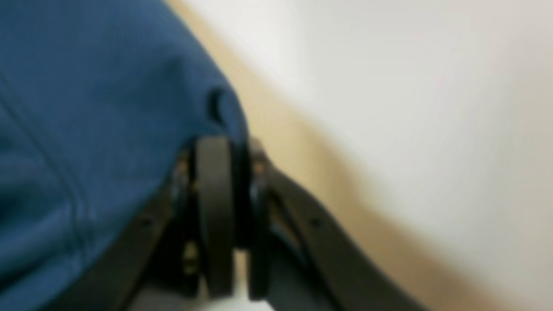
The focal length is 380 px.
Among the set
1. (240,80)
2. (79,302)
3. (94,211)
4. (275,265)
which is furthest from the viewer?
(240,80)

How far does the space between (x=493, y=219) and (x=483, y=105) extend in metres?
0.048

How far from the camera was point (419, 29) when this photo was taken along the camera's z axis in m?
0.177

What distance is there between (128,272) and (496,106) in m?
0.165

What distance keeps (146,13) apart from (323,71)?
2.89 inches

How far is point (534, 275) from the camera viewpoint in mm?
158

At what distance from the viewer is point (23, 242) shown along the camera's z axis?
123 mm

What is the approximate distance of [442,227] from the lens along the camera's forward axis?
15.8 cm

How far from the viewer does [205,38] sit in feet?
0.536

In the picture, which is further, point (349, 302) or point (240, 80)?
point (240, 80)

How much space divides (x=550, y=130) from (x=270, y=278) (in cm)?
14.6

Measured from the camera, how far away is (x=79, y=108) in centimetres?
13.9

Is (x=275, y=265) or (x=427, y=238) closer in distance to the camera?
(x=275, y=265)

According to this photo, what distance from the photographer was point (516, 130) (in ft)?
0.563

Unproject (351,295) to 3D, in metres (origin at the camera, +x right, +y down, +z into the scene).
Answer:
(0.012, 0.023, 0.063)

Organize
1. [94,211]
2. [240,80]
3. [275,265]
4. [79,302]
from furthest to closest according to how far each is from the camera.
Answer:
[240,80] > [94,211] > [275,265] > [79,302]

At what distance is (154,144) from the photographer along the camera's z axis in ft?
0.442

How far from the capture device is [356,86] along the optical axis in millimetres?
167

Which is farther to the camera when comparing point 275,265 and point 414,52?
point 414,52

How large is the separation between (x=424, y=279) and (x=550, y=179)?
6.8cm

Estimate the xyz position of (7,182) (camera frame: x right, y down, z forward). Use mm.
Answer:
(-96, 9, 127)

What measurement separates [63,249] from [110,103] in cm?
5.6

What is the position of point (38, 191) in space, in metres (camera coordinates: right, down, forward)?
(-0.085, 0.013, 0.128)
